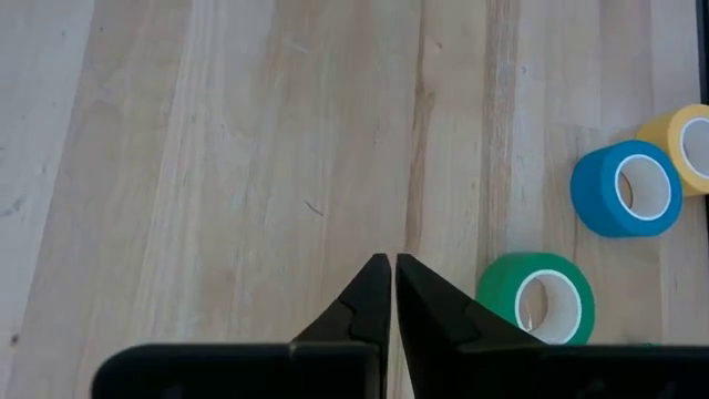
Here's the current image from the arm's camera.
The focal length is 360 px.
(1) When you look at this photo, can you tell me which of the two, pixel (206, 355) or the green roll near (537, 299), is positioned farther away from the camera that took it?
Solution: the green roll near (537, 299)
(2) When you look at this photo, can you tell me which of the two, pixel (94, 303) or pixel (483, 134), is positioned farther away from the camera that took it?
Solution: pixel (483, 134)
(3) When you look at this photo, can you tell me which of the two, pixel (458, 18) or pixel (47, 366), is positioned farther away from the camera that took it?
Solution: pixel (458, 18)
